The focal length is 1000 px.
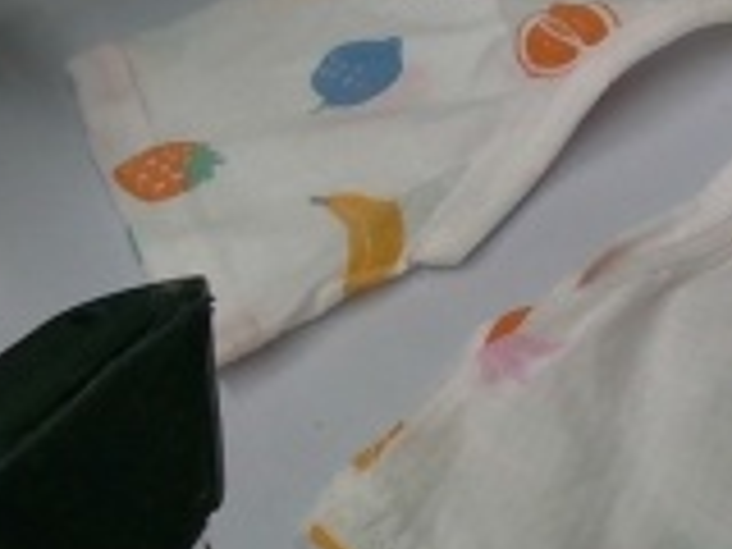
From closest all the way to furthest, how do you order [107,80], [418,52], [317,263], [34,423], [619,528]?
[34,423]
[619,528]
[317,263]
[418,52]
[107,80]

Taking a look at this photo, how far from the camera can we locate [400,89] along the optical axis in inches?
11.34

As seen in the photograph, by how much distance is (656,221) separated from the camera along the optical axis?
0.728ft

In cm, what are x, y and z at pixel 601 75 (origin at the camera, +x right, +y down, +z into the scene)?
(5.8, -5.0, 24.1)

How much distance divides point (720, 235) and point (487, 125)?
0.239 feet

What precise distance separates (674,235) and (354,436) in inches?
3.22

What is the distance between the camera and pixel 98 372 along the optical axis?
0.228 ft

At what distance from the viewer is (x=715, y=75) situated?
0.25 m

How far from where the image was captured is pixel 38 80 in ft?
1.17

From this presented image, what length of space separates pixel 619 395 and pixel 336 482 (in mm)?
58

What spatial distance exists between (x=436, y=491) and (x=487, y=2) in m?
0.17

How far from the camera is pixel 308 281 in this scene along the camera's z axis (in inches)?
9.50

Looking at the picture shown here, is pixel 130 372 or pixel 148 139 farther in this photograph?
pixel 148 139

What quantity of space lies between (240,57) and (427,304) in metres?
0.13

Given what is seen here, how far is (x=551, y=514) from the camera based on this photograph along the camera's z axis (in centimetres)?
18.3

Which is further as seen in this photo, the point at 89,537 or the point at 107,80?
the point at 107,80

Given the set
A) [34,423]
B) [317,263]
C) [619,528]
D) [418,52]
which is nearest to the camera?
[34,423]

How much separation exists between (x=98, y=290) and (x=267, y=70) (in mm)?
85

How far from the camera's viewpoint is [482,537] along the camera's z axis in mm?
185

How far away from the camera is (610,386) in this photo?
0.631 ft

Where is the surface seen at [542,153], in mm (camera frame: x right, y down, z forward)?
(43, -30, 243)

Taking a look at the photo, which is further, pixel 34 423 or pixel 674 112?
pixel 674 112

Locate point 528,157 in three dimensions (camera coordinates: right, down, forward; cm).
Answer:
(4.0, -2.9, 24.4)
